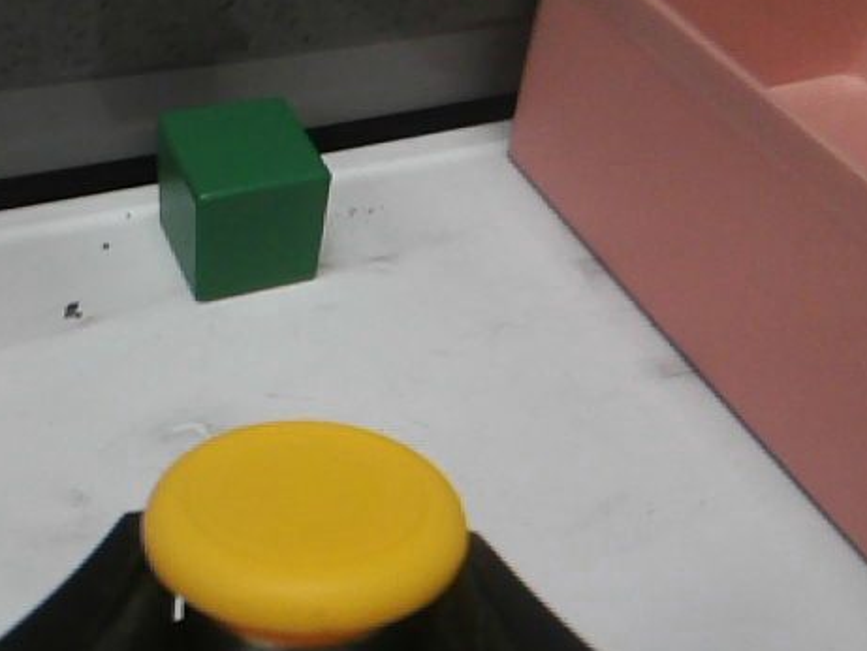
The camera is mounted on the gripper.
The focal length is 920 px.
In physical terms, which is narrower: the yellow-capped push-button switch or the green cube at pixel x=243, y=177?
the yellow-capped push-button switch

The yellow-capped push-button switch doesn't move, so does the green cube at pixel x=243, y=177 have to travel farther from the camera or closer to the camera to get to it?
closer

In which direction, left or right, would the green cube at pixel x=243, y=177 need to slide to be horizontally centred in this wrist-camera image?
right

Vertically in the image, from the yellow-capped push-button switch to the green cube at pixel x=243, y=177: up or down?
up

